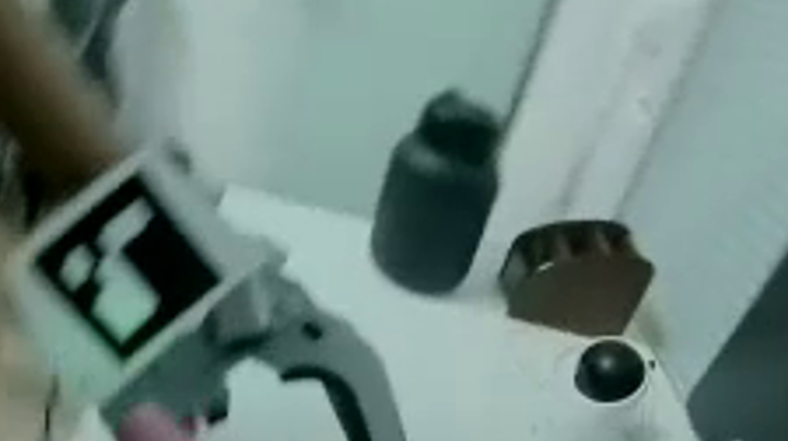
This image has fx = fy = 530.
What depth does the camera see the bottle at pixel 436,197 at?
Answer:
About 58.7 cm
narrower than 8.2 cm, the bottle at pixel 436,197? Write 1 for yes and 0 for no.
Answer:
0
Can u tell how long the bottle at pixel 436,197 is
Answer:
About 22.4 cm
